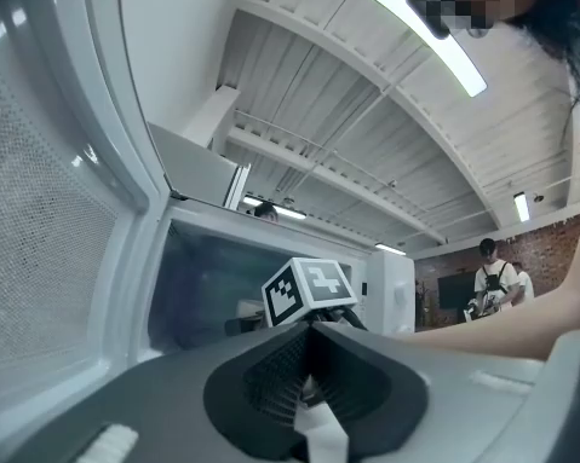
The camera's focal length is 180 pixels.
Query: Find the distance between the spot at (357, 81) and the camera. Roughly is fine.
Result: The spot at (357, 81) sits about 137 cm away.
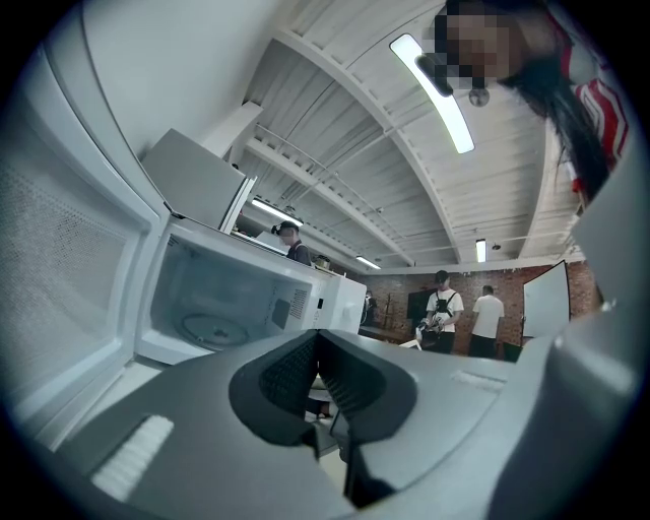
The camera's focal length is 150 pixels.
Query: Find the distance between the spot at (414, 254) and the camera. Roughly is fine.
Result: The spot at (414, 254) sits about 366 cm away.
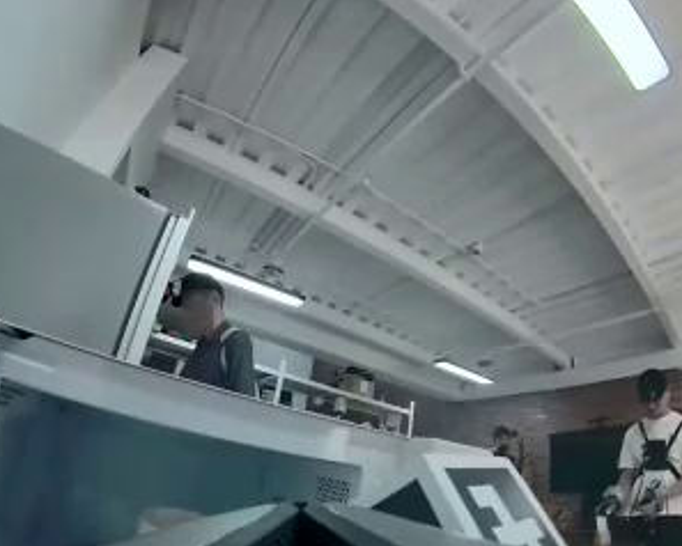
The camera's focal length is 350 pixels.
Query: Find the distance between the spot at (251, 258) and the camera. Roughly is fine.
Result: The spot at (251, 258) sits about 335 cm away.
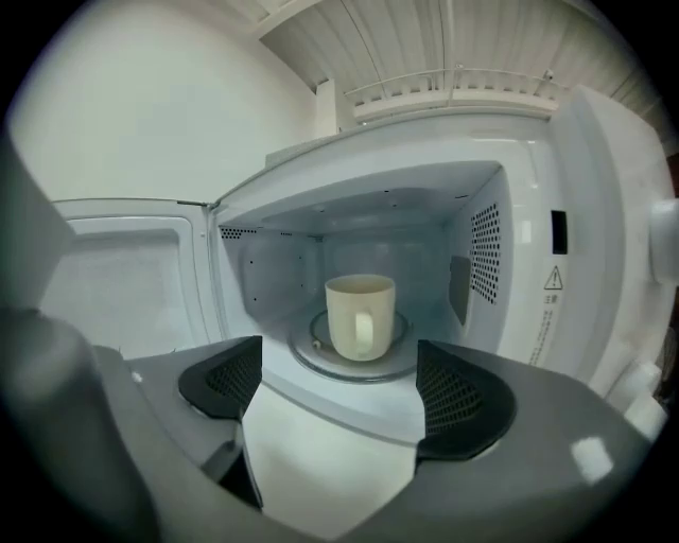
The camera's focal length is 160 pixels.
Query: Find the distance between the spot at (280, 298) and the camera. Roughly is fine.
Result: The spot at (280, 298) sits about 28 cm away.
